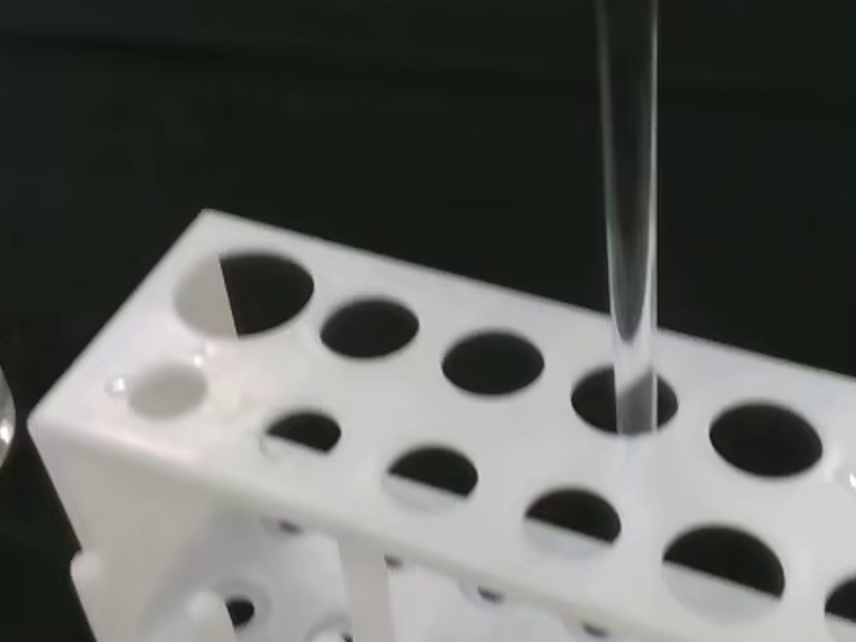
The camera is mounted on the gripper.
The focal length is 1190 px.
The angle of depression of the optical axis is 45°.
